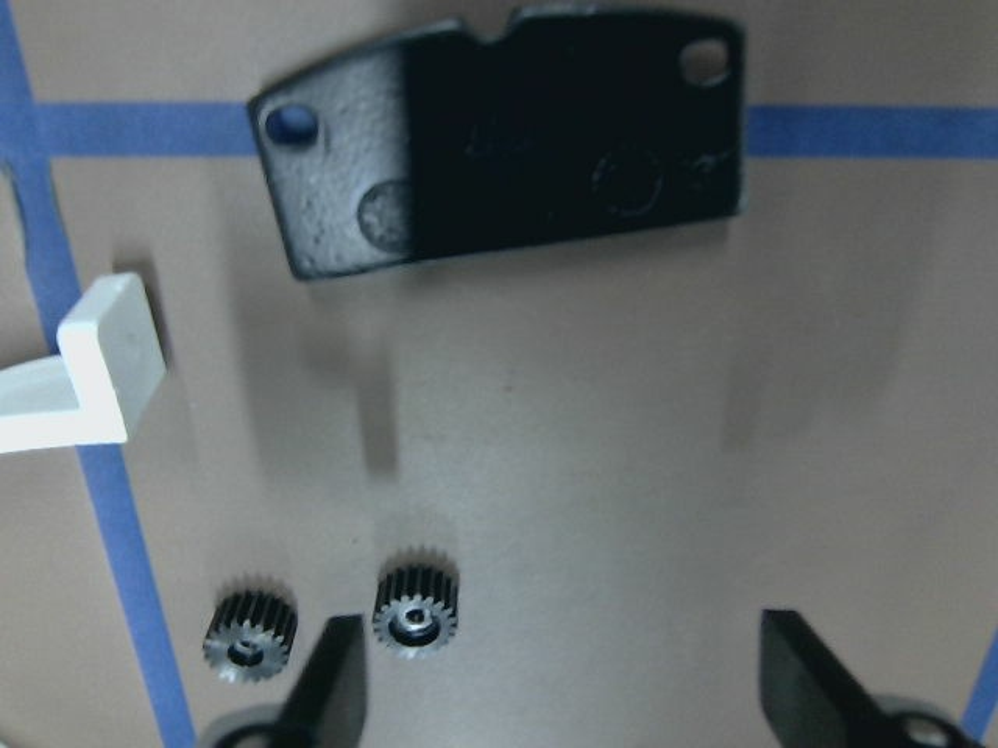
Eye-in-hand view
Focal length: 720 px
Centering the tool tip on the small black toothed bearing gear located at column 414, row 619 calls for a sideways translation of 3.6 centimeters left.
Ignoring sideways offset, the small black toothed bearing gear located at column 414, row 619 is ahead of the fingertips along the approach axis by 2.6 centimeters.
